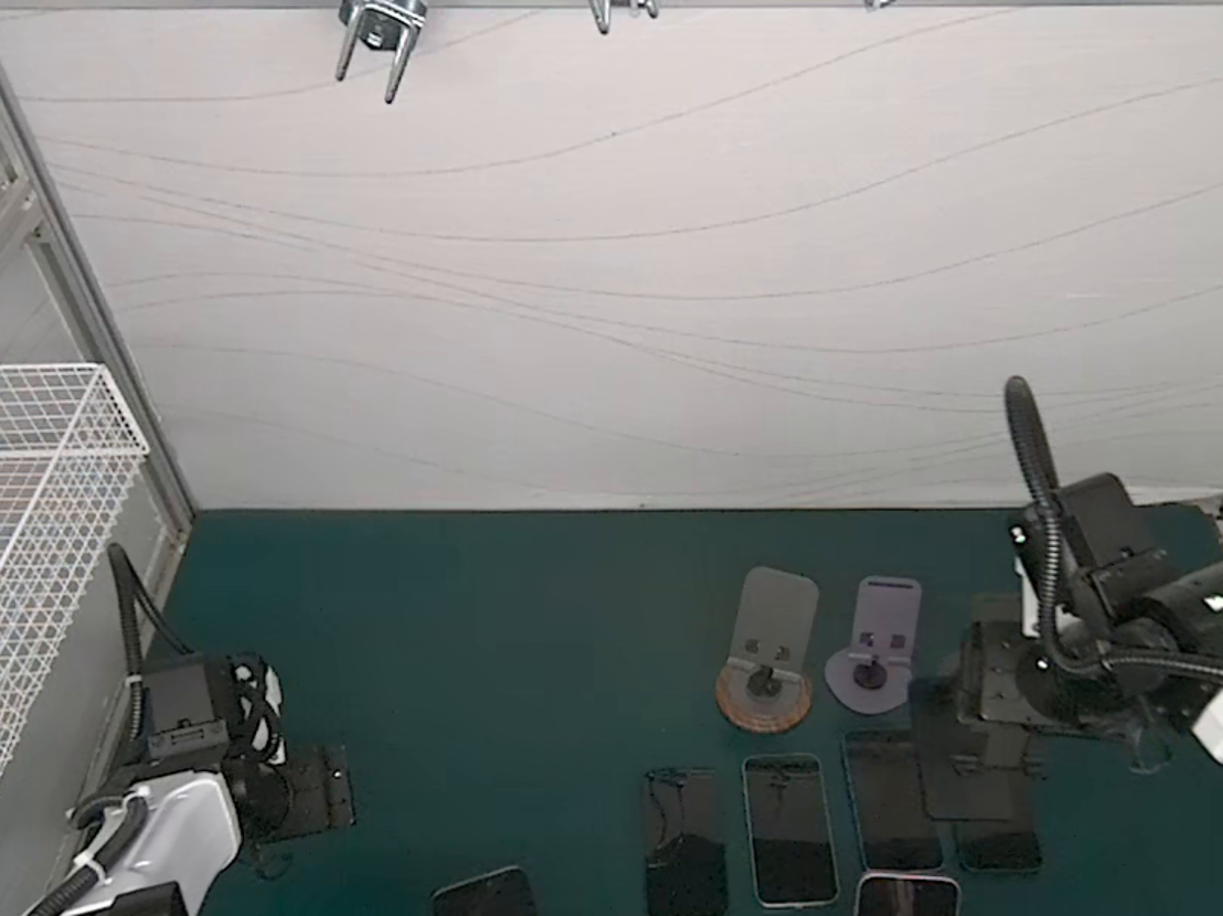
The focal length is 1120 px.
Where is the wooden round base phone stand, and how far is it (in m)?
(764, 685), 1.074 m
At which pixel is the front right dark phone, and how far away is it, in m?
(683, 843), 0.979 m
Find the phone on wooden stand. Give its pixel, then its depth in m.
(796, 854), 0.968 m
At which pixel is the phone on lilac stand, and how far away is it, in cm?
(897, 822), 99.7 cm
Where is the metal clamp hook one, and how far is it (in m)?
(383, 9), 0.818 m
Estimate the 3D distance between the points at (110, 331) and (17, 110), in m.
0.209
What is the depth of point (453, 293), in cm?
107.6
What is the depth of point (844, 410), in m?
1.217
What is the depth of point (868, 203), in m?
0.989
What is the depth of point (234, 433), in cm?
118.9
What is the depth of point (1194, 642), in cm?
51.9
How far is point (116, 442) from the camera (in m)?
0.790
